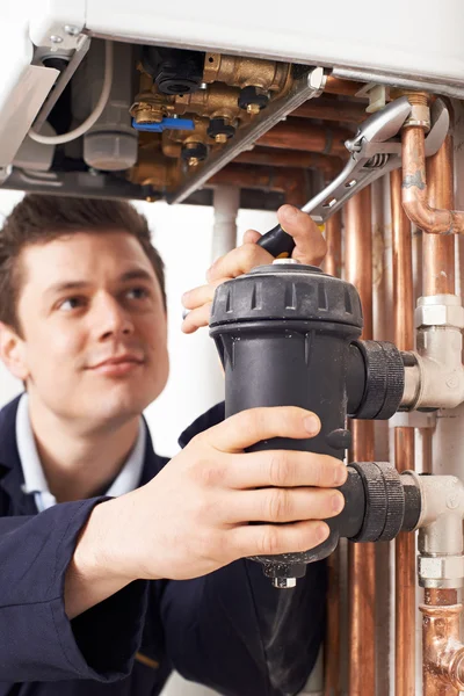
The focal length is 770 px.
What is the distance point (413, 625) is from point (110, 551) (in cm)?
30

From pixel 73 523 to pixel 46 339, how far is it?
1.62 feet

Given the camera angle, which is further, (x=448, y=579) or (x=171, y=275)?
(x=171, y=275)

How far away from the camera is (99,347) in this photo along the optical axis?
1030mm

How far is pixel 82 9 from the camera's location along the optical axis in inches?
18.1

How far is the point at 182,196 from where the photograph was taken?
3.08ft

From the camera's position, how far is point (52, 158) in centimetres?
91

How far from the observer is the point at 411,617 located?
2.23 ft

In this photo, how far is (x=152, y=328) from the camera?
107 centimetres

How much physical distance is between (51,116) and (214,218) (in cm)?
28

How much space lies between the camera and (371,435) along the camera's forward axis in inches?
31.4

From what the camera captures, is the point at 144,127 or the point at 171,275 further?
the point at 171,275

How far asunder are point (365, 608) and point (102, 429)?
456mm

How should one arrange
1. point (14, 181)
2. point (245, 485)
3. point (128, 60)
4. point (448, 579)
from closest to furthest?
point (245, 485) < point (448, 579) < point (128, 60) < point (14, 181)

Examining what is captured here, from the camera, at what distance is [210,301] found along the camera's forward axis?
73cm

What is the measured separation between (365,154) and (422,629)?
383mm

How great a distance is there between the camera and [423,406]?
0.62 meters

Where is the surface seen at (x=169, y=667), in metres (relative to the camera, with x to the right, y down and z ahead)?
(-0.08, 0.43, 1.03)

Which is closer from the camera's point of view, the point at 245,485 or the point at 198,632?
the point at 245,485

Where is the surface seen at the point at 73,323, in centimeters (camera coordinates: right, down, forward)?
(-21, -3, 103)

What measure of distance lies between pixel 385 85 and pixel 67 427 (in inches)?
26.7

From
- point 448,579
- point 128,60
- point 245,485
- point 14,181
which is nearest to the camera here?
point 245,485

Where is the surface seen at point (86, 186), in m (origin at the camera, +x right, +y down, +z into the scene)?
(-0.18, -0.20, 0.95)
